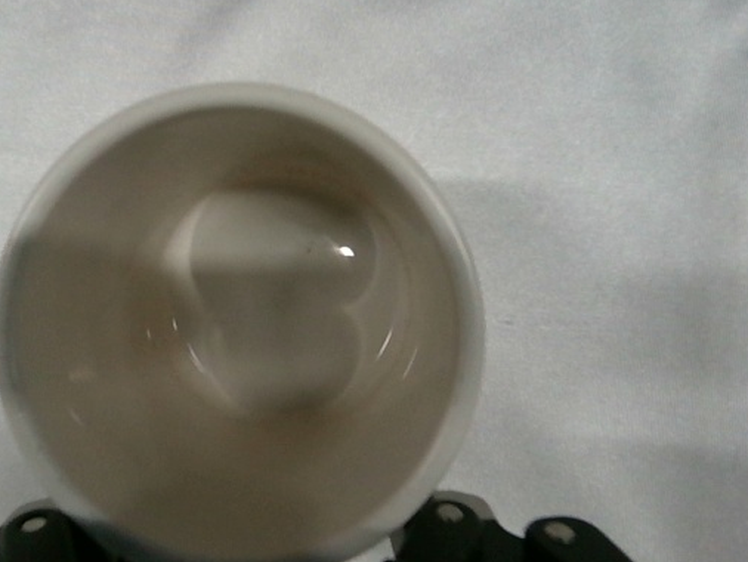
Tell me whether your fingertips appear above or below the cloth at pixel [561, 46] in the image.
Below.

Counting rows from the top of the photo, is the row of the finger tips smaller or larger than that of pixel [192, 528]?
Smaller.

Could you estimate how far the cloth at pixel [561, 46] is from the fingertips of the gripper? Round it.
About 6 in.

